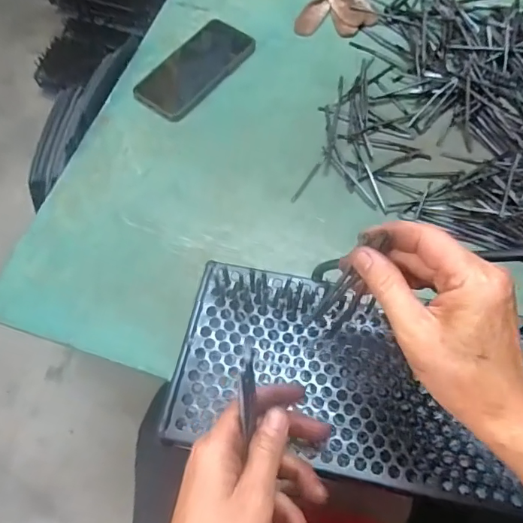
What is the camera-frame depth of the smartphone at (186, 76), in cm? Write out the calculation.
Edges: (150, 108), (238, 29)
True size across the line of sight ~ 15.1 cm
Size in pixels = sqrt((238 - 150)**2 + (108 - 29)**2) = 118 px
Focal length ~ 470 px
Depth = focal length * true size / size in pixels = 470 * 15.1 / 118 = 60.1 cm
